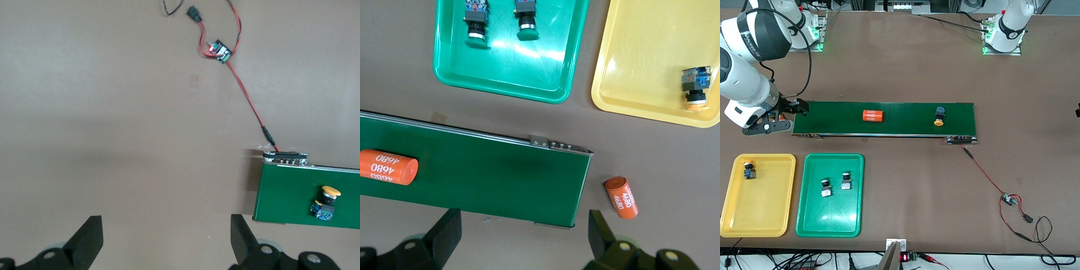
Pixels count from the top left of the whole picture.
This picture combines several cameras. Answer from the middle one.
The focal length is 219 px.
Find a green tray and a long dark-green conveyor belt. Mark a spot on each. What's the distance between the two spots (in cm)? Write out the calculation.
Green tray: pixel (512, 67), depth ≈ 41.2 cm
Long dark-green conveyor belt: pixel (501, 175), depth ≈ 39.3 cm
Gap in the image plane ≈ 20.1 cm
Depth gap = 41.2 − 39.3 = 1.9 cm
Total distance = √(gap in the image plane² + depth gap²) = √(20.1² + 1.9²) = 20.2 cm
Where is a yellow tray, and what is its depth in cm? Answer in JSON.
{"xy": [641, 56], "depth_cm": 40.8}
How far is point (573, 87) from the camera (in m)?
0.423
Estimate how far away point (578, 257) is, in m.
0.527
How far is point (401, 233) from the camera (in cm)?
50.6
